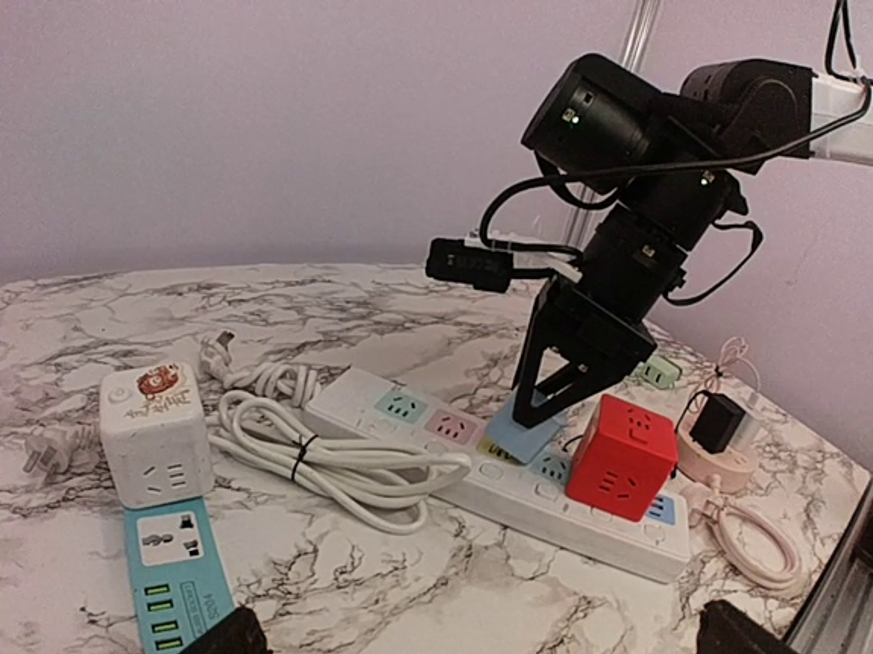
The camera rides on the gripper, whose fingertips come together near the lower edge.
the white power strip lateral side vs the fingertips: Right
tool tip to the white power strip along axis: 21.3 centimeters
TCP to the red cube adapter along tool axis: 21.0 centimeters
